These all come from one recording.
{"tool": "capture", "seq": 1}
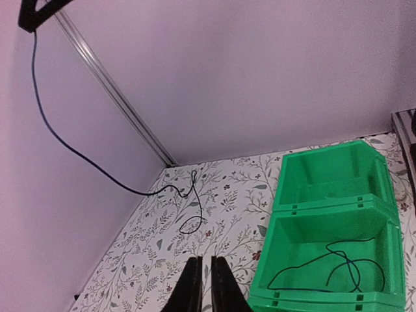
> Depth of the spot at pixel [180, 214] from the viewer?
52.9 centimetres
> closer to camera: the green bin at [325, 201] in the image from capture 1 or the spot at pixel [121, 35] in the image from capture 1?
the green bin at [325, 201] in the image from capture 1
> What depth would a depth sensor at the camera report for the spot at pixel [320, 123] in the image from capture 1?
47.1 centimetres
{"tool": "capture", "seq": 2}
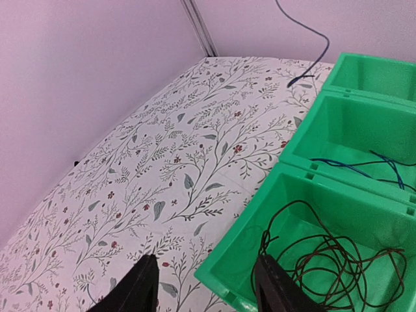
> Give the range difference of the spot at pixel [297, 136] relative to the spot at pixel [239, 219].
3.4 centimetres
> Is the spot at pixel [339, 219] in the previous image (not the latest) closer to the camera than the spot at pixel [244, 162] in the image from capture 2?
yes
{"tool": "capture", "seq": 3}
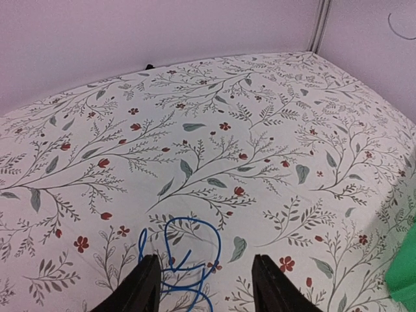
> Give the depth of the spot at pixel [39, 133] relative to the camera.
28.2 centimetres
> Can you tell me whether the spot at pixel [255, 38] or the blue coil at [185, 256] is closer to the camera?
the blue coil at [185, 256]
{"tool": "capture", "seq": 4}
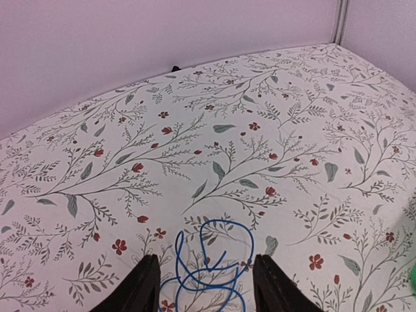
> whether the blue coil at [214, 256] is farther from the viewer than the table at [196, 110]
no
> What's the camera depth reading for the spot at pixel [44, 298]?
15.8 centimetres
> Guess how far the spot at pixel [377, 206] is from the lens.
20.9 centimetres
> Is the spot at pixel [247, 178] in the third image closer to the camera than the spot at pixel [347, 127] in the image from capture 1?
yes
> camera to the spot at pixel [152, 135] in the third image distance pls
29.1 centimetres
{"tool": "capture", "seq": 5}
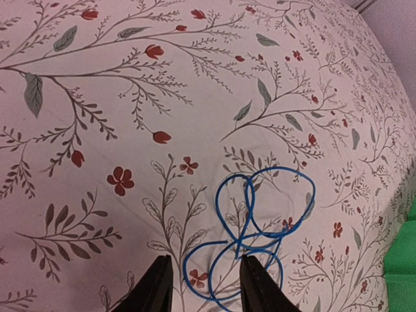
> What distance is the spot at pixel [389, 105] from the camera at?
32.9 centimetres
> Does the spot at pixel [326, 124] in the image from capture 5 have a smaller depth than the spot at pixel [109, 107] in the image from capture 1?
yes
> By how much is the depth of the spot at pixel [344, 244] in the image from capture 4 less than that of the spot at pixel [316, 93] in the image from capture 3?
22.7 centimetres
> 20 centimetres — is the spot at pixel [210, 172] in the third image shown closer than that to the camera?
no
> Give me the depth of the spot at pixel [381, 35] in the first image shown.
28.5 centimetres
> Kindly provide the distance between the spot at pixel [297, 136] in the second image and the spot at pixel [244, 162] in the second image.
12.1 centimetres
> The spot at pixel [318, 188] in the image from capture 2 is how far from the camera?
16.0 centimetres
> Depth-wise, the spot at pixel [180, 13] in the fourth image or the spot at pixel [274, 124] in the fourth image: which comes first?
the spot at pixel [274, 124] in the fourth image
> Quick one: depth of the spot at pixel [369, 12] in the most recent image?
47.9 centimetres
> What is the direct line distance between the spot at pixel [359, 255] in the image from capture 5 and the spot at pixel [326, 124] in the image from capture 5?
15.1 centimetres
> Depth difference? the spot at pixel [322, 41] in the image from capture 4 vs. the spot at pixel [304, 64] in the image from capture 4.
14.0 centimetres
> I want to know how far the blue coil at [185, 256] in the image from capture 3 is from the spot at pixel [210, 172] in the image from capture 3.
10.3 centimetres
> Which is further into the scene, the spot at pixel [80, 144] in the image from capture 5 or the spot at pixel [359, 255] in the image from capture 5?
the spot at pixel [359, 255] in the image from capture 5
